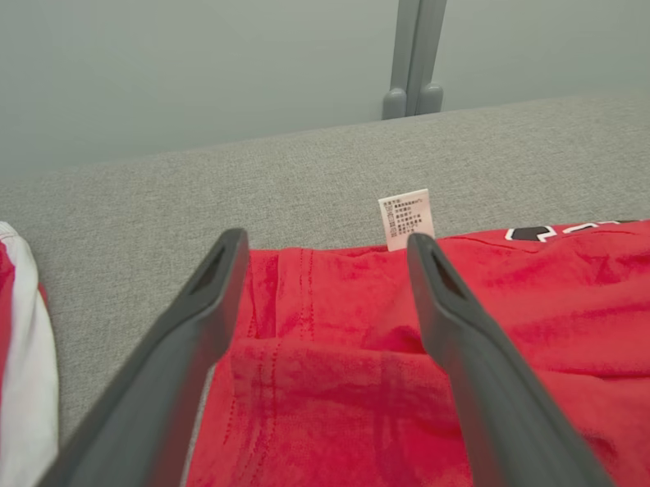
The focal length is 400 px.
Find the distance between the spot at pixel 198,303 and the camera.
8.0 cm
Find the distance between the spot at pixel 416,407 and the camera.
15.4 cm
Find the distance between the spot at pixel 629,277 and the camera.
18.7 cm
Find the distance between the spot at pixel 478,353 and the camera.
7.4 cm
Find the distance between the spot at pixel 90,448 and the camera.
5.6 cm
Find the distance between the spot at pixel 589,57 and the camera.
66.6 cm
